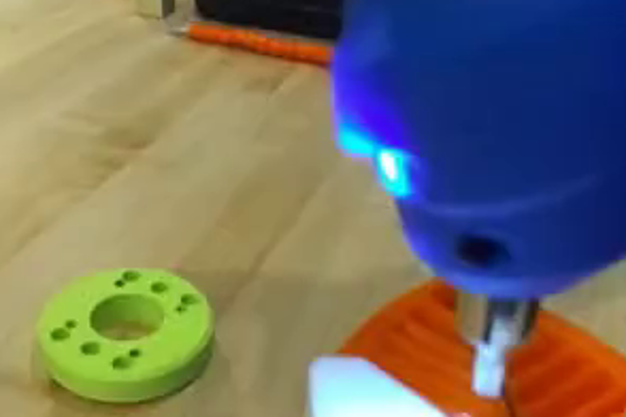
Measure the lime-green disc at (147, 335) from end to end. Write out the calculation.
True size ≈ 8.6 cm
Edge pixels: (37, 335), (211, 335)
Size in pixels = 211 − 37 = 174 px
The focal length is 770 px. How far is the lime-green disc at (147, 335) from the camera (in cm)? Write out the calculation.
Depth = focal length × true size ÷ size in pixels = 770 × 8.6 ÷ 174 = 38.1 cm
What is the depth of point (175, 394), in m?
0.384
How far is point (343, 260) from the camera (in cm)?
48.5
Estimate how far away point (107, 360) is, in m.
0.372
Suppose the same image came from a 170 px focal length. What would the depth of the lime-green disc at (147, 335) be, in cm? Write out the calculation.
Depth = focal length × true size ÷ size in pixels = 170 × 8.6 ÷ 174 = 8.4 cm
